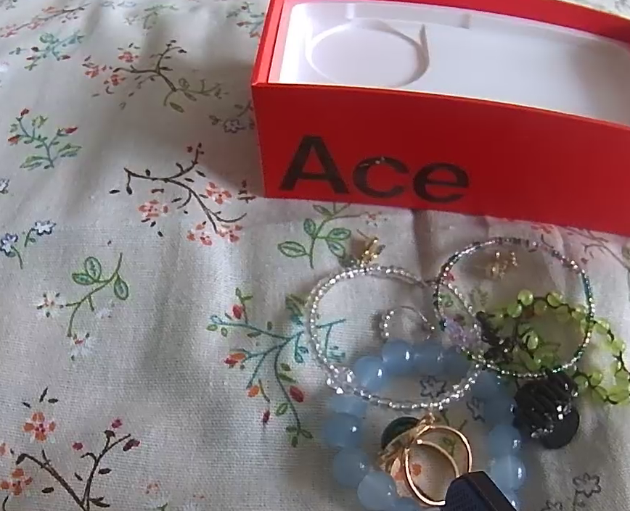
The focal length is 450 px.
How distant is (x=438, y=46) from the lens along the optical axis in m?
0.219

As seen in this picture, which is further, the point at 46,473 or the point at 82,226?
the point at 82,226

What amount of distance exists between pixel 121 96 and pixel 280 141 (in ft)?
0.343

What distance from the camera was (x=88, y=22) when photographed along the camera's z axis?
0.954ft

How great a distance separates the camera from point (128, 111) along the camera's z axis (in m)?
0.235

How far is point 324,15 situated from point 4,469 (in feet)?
0.723

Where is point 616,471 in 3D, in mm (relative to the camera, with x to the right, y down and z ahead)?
(102, 65, 143)

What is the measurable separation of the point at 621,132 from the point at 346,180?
0.351ft

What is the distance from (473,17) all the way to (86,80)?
195 mm

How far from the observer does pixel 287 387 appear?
16.6 centimetres

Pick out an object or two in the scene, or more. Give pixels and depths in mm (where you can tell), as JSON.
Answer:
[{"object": "blue bead bracelet", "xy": [371, 408]}, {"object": "red open box", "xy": [471, 168], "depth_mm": 188}]

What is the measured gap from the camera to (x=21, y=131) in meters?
0.228

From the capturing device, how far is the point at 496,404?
166 mm

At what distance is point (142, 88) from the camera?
0.245m

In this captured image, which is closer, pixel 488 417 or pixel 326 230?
pixel 488 417

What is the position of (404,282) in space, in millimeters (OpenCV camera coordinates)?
(33, 9, 194)

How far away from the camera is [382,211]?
212 millimetres

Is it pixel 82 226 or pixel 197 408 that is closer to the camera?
pixel 197 408
